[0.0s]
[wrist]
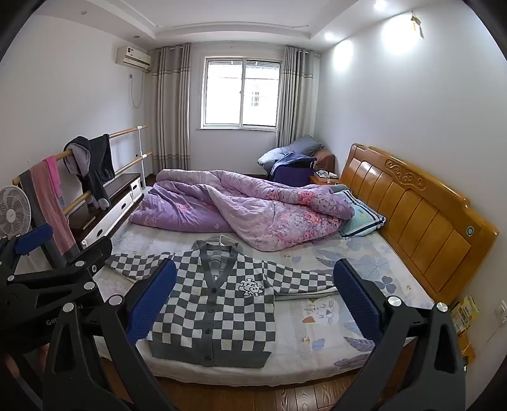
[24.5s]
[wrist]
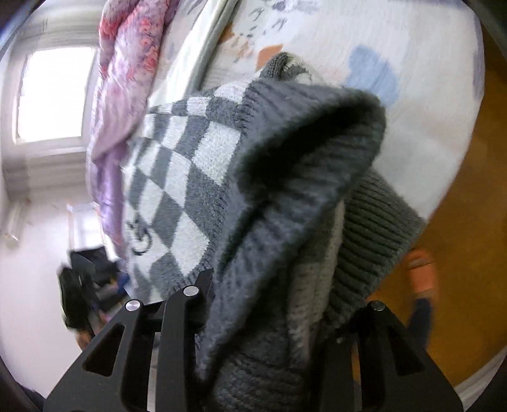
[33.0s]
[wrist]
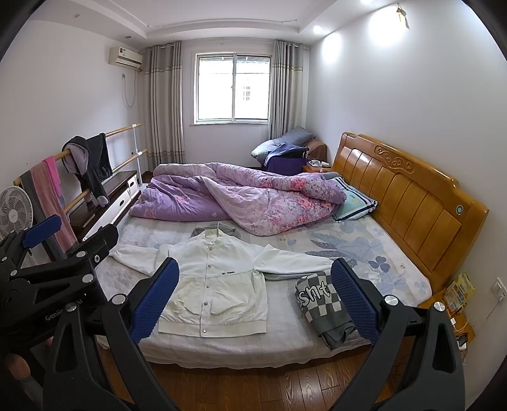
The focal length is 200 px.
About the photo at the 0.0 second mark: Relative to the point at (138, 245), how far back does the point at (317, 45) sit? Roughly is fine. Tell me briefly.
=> Around 1.2 m, I think.
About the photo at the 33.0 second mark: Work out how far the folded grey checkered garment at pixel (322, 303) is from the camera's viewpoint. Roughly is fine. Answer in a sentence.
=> I'd say 0.7 m.
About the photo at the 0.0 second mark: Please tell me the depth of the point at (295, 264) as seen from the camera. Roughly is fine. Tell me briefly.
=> Roughly 1.1 m.
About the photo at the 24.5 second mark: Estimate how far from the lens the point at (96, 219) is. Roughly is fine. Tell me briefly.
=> Roughly 2.1 m from the viewpoint.
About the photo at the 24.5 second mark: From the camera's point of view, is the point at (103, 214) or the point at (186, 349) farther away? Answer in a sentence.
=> The point at (103, 214) is deeper.
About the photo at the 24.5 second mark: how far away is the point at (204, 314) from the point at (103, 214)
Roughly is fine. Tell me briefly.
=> roughly 1.3 m
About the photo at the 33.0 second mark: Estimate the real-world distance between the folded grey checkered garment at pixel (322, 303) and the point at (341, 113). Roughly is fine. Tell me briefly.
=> About 2.2 m apart.
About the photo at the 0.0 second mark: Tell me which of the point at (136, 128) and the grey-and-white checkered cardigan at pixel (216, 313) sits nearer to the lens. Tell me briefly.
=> The grey-and-white checkered cardigan at pixel (216, 313), it seems.
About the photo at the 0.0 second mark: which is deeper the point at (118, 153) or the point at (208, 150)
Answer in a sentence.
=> The more distant is the point at (208, 150).
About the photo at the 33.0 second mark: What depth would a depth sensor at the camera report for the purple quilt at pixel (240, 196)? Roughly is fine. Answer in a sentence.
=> The depth is 1.3 m.
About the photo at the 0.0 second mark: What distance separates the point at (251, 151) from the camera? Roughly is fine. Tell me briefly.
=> Roughly 3.4 m from the viewpoint.
